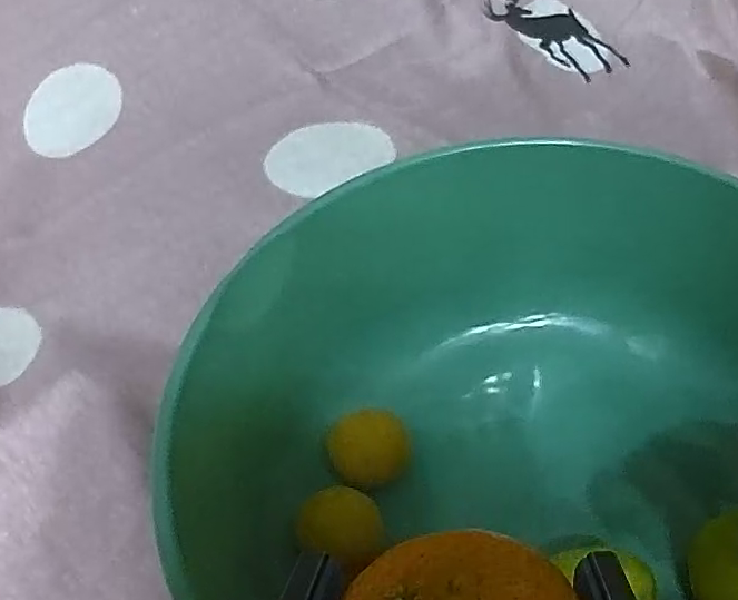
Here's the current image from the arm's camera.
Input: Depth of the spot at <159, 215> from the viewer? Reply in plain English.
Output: The camera is separated from the spot at <159, 215> by 34.2 cm.
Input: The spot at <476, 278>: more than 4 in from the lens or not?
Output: yes
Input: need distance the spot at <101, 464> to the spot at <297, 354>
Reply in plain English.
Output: The distance of the spot at <101, 464> from the spot at <297, 354> is about 7.5 cm.
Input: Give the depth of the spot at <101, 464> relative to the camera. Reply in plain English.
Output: Looking through the camera, the spot at <101, 464> is about 21.0 cm away.
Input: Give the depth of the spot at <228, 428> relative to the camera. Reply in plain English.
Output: The spot at <228, 428> has a depth from the camera of 18.4 cm.
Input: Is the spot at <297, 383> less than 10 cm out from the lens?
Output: no
